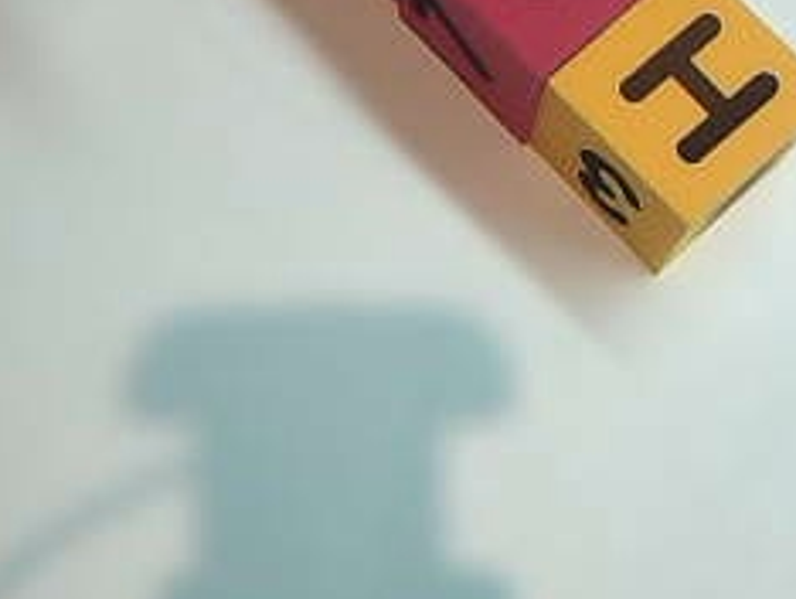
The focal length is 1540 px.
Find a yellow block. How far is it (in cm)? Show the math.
Position in the image: (685, 100)
Opposite edges: (586, 197), (762, 21)
Apparent span = √((762 - 586)² + (197 - 21)²) = 249 px
Physical span ≈ 6.1 cm
Distance from the camera = focal length × physical span / apparent span = 1540 × 6.1 / 249 = 37.7 cm
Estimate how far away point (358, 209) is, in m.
0.409
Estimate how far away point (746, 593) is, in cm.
38.8
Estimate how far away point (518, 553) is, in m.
0.388
